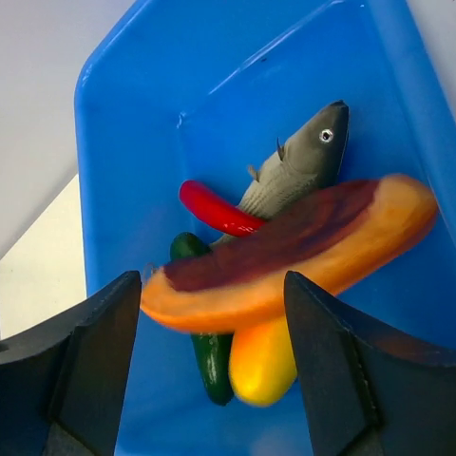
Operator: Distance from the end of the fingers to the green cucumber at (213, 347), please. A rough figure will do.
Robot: Roughly 216 mm.
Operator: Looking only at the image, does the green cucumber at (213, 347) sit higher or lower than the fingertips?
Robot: Lower.
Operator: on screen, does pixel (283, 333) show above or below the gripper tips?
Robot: Below.
